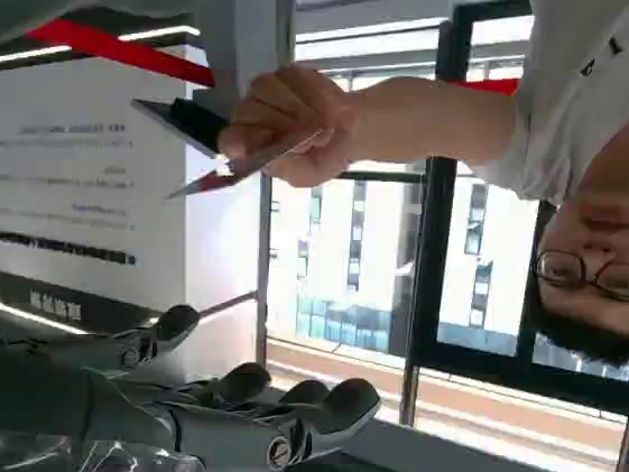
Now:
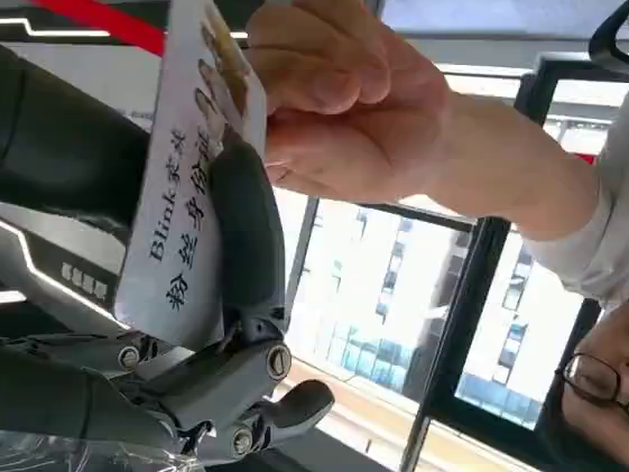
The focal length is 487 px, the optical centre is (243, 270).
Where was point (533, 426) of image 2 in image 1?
[513, 353]
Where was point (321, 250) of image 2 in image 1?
[283, 234]
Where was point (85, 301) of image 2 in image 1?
[60, 325]
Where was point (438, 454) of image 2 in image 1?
[430, 400]
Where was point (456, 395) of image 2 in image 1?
[438, 341]
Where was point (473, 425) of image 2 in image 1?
[459, 364]
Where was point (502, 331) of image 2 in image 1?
[469, 276]
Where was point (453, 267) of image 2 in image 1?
[411, 224]
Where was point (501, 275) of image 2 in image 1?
[458, 222]
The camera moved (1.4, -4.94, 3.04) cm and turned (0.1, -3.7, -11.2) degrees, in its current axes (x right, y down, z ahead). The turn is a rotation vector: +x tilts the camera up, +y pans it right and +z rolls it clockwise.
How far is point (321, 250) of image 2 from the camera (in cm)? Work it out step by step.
Same point in image 1: (283, 234)
Lens distortion: small
Corrected for the turn = (283, 234) rotated by (-0.1, 3.7, 11.2) degrees = (321, 246)
Parallax in y = 246 - 250 = -4 px, too small to triangulate
Depth by eye ≈ 428.5 cm
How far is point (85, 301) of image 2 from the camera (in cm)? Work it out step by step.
Same point in image 1: (60, 325)
Lens distortion: small
Corrected for the turn = (60, 325) rotated by (-0.1, 3.7, 11.2) degrees = (88, 292)
Parallax in y = 292 - 301 = -9 px, too small to triangulate
Depth by eye ≈ 435.0 cm
